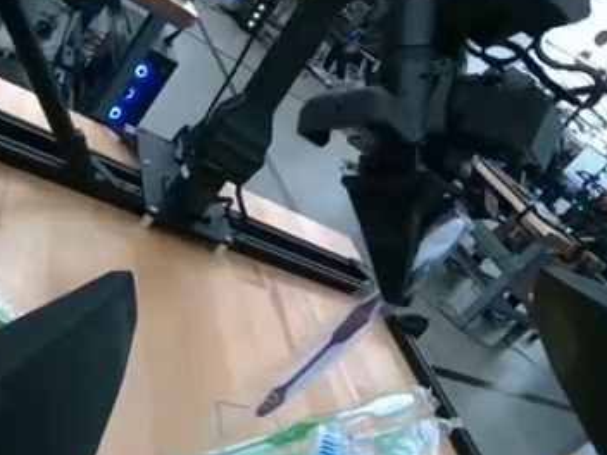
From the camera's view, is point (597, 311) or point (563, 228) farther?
point (563, 228)

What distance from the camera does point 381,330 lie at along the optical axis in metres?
0.849

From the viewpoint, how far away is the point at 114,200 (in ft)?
2.119

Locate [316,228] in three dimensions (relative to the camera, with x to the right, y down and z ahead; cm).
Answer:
(2.2, 0.0, 97.5)

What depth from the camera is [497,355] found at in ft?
12.223

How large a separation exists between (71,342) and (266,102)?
1.903 feet

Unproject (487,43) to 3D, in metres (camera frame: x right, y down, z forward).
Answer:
(0.112, -0.113, 0.340)

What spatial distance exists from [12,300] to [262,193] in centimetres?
281.6

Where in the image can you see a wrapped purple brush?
[325, 359]

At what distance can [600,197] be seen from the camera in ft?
13.667

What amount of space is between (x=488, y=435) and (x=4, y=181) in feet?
9.087

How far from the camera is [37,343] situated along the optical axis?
73mm

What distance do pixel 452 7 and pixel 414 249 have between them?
14.9 centimetres

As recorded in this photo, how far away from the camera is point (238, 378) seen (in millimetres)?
561

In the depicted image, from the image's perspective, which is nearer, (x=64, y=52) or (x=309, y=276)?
(x=309, y=276)

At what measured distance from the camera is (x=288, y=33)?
59.7cm

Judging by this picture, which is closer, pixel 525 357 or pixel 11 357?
pixel 11 357

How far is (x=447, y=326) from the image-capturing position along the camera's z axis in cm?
355.2
